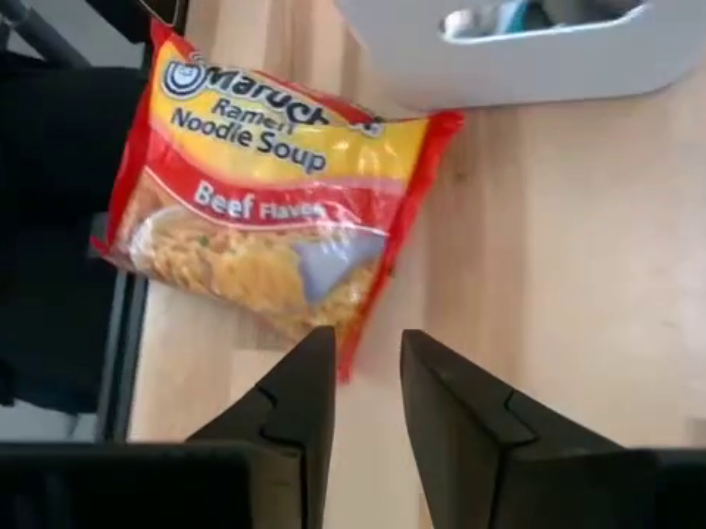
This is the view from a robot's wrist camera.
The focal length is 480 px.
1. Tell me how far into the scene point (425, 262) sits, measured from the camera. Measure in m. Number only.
0.21
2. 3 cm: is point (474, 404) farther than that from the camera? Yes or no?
yes
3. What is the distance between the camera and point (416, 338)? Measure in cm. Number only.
10
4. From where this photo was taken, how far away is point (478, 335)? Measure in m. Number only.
0.19
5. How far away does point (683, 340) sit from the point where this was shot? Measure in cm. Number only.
17
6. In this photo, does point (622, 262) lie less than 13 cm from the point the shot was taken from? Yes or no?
no
